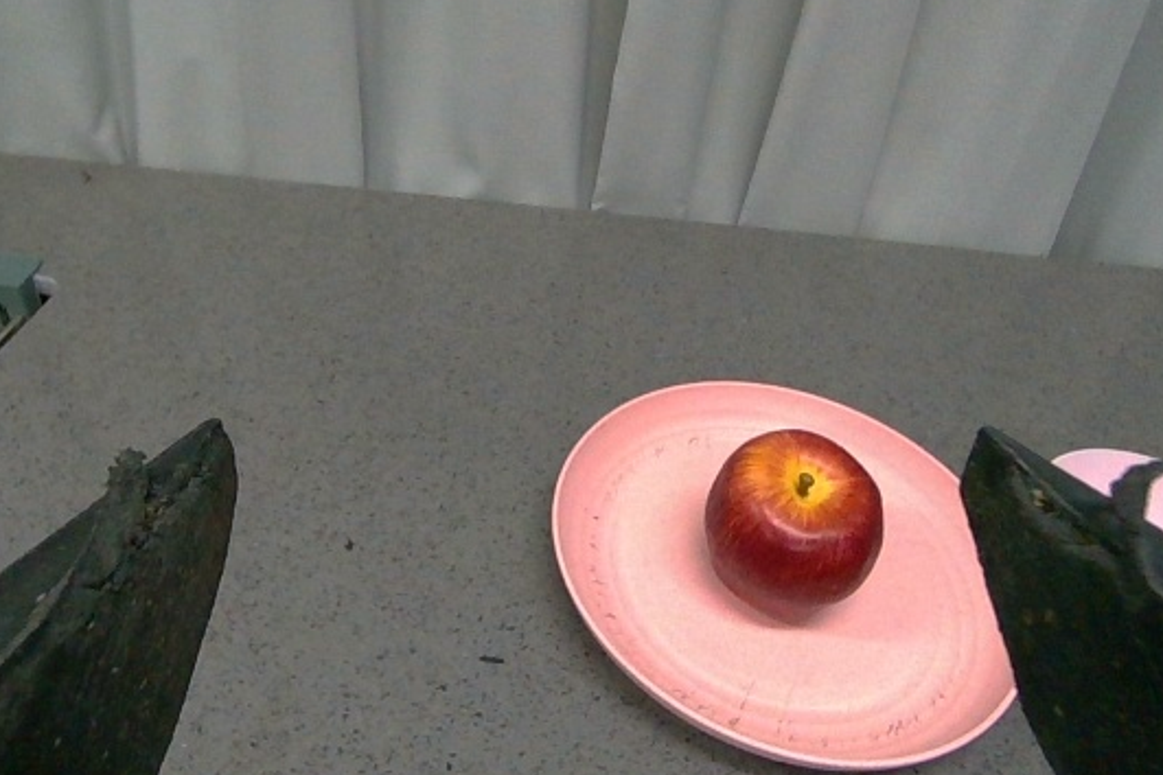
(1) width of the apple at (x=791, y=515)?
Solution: 7.6 centimetres.
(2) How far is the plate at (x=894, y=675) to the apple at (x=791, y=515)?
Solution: 9.2 centimetres.
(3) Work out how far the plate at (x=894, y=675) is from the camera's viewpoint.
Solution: 39.2 centimetres.
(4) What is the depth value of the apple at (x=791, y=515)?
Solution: 38.1 centimetres.
